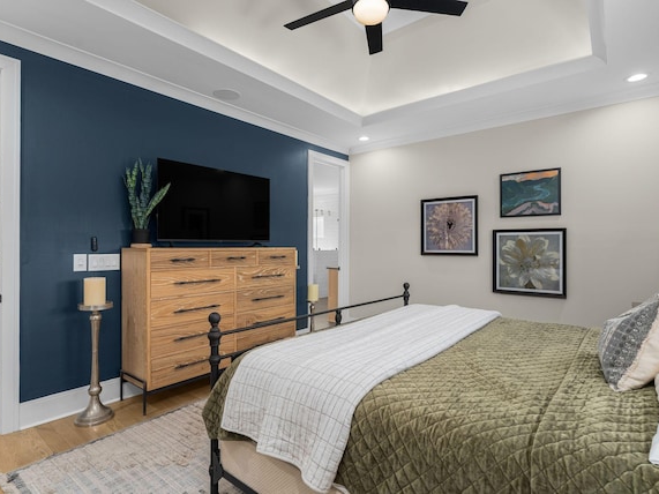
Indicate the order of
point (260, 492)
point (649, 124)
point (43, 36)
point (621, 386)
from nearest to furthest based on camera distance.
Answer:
1. point (621, 386)
2. point (260, 492)
3. point (43, 36)
4. point (649, 124)

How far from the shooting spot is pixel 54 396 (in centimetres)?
268

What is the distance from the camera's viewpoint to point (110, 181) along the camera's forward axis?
297 centimetres

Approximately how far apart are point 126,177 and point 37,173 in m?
0.57

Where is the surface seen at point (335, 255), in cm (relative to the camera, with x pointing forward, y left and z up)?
(944, -15, -21)

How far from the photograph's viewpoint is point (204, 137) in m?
3.60

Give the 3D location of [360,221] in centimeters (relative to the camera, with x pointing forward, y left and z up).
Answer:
(517, -42, 35)

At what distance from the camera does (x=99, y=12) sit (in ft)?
7.48

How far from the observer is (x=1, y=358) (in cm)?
247

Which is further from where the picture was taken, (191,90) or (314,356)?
(191,90)

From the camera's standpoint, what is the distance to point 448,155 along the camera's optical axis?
4399mm

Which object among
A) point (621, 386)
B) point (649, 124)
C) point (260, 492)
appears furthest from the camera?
point (649, 124)

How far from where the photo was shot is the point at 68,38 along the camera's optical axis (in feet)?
8.47

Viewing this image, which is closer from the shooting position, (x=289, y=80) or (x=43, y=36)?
(x=43, y=36)

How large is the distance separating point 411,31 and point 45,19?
2813 mm

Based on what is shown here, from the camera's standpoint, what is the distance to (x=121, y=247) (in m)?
3.02

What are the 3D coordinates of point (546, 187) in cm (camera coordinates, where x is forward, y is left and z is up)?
(375, -214, 59)

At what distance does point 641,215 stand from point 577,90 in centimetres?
122

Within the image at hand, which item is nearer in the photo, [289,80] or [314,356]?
[314,356]

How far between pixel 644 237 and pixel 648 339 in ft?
8.33

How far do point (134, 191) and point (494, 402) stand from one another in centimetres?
282

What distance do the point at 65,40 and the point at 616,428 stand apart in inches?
140

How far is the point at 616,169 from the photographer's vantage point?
342cm
